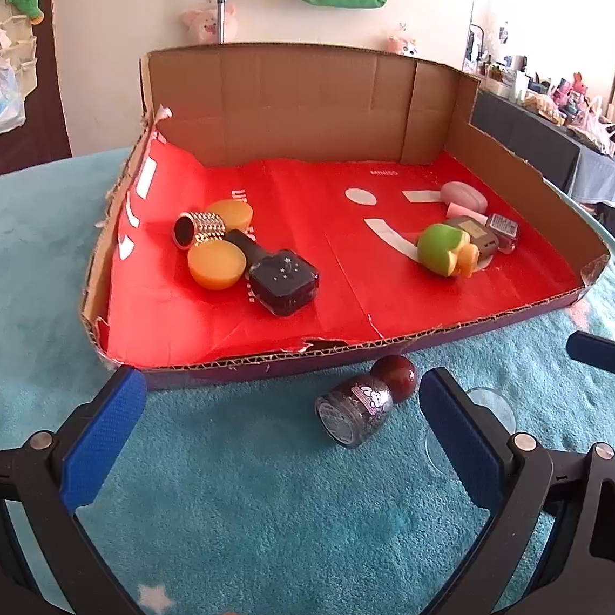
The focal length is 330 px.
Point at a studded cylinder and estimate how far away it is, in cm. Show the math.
Pixel: (200, 228)
Endpoints: (173, 234), (222, 220)
Apparent size = sqrt((222 - 173)^2 + (234 - 220)^2) = 51 px
Actual size: about 3.6 cm
Depth = focal length * actual size / apparent size = 330 * 3.6 / 51 = 23.3 cm
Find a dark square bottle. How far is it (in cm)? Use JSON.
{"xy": [284, 286], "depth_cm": 19.2}
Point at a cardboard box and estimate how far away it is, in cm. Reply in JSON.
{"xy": [284, 92], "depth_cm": 30.2}
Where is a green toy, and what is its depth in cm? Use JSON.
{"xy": [443, 249], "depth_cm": 21.6}
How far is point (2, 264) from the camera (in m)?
0.225
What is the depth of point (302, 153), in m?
0.354
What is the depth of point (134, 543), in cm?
10.0
